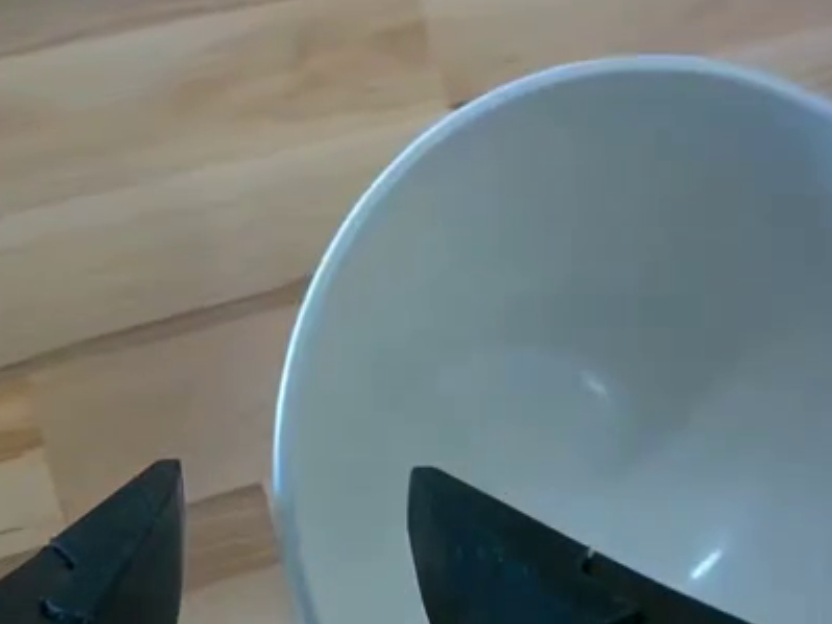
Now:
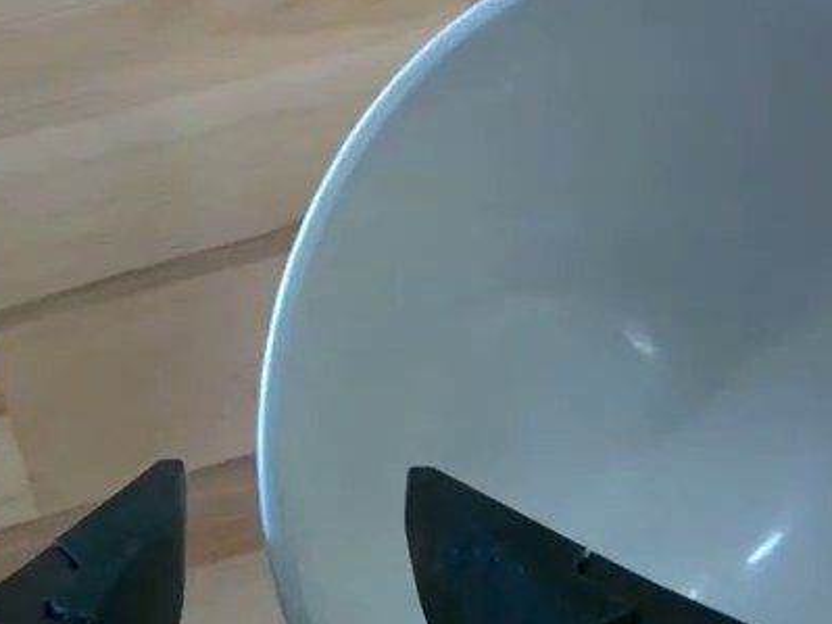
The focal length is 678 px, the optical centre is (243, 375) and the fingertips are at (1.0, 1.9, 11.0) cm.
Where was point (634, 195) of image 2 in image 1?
[595, 263]
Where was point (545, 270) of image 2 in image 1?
[520, 325]
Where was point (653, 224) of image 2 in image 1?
[613, 288]
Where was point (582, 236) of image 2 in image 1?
[552, 297]
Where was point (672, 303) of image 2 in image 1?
[631, 357]
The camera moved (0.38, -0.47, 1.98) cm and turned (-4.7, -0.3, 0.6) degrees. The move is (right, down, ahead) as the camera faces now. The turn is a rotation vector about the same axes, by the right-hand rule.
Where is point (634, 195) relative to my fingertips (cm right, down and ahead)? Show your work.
Match in image 1: (595, 263)
Lens distortion: small
Without the rotation = (595, 263) rotated by (4.7, 0.3, -0.6) degrees = (604, 201)
Shift in x = 604 - 634 = -30 px
Pixels from centre = 604 - 243 = 361 px
Depth = (focal length * move right - pixels from centre * move ahead) / shift = (678 * 0.38 - 361 * 1.98) / (-30) = (257.64 - 714.78) / (-30) = -457.14 / (-30) = 15.2 cm
Right of the camera = (x - centre x) * depth / focal length = (634 - 243) * 15.2 / 678 = 8.8 cm
Down from the camera = (y - centre y) * depth / focal length = (195 - 375) * 15.2 / 678 = -4.0 cm
From the fingertips = (right, down, depth) - fingertips = (8.8, -4.0, 15.2) - (1.0, 1.9, 11.0) = (7.8, -5.9, 4.2) cm
Between the fingers? no
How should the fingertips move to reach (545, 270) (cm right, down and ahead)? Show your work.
Match in image 1: (520, 325)
Lens distortion: small
Without the rotation = (520, 325) rotated by (4.7, 0.3, -0.6) degrees = (526, 265)
Shift in x = 526 - 545 = -19 px
Pixels from centre = 526 - 243 = 283 px
Depth = (focal length * move right - pixels from centre * move ahead) / shift = (678 * 0.38 - 283 * 1.98) / (-19) = (257.64 - 560.34) / (-19) = -302.7 / (-19) = 15.9 cm
Right of the camera = (x - centre x) * depth / focal length = (545 - 243) * 15.9 / 678 = 7.1 cm
Down from the camera = (y - centre y) * depth / focal length = (270 - 375) * 15.9 / 678 = -2.5 cm
From the fingertips = (right, down, depth) - fingertips = (7.1, -2.5, 15.9) - (1.0, 1.9, 11.0) = (6.1, -4.4, 4.9) cm
Between the fingers? no
